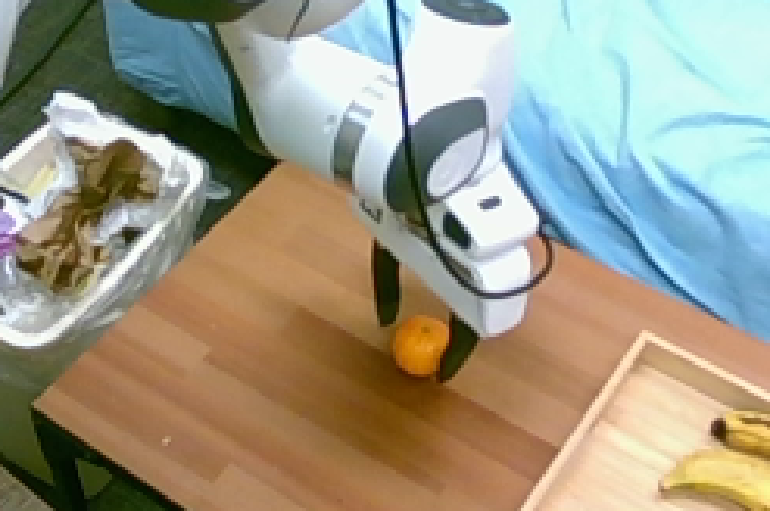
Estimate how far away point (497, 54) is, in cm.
91.5
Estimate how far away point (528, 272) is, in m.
0.999
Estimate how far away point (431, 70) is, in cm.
89.3
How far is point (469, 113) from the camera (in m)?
0.891
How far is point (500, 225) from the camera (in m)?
0.972
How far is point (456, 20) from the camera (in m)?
0.906
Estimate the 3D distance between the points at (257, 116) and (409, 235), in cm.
21.3
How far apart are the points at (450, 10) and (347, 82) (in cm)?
9.4
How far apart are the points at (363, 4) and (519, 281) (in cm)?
38.5
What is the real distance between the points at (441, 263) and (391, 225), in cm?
6.8
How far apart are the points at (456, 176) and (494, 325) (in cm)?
16.6
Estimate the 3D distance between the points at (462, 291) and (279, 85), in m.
0.251
